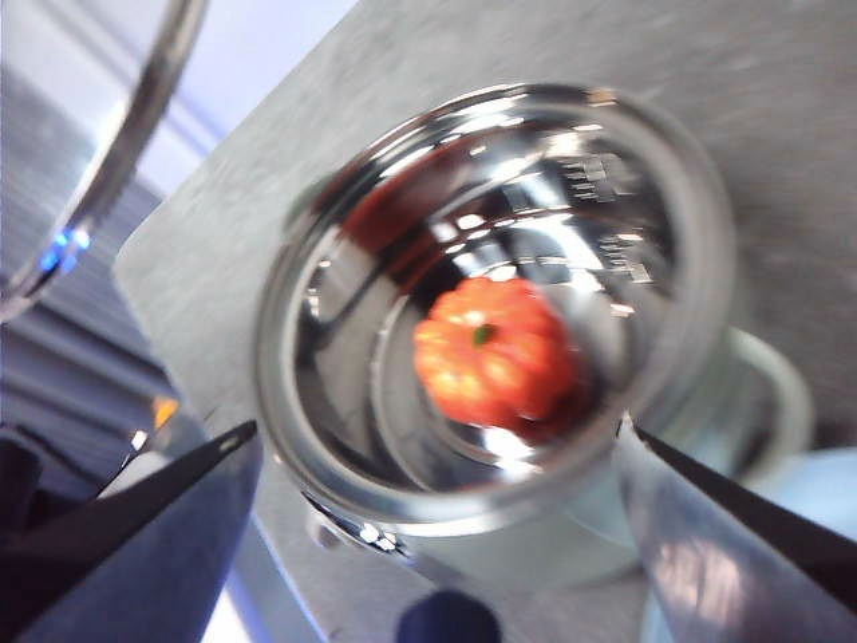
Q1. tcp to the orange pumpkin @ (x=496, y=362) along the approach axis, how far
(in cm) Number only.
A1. 14.5

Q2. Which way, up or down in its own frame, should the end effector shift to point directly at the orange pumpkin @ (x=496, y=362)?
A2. down

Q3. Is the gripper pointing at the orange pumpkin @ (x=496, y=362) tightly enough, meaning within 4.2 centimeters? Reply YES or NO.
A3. NO

